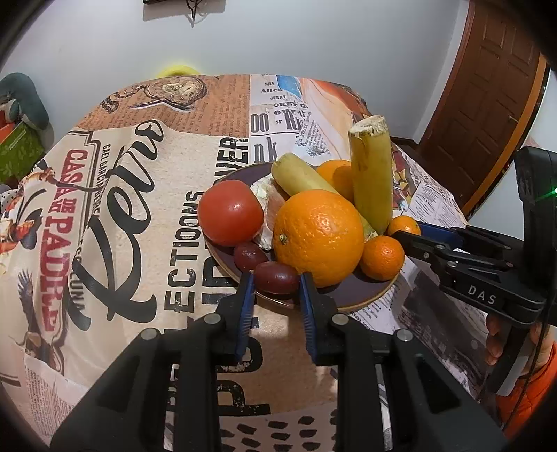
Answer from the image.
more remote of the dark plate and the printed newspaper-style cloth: printed newspaper-style cloth
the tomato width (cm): 4.3
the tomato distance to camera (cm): 13.6
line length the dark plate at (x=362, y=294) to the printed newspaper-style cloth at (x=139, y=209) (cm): 21.7
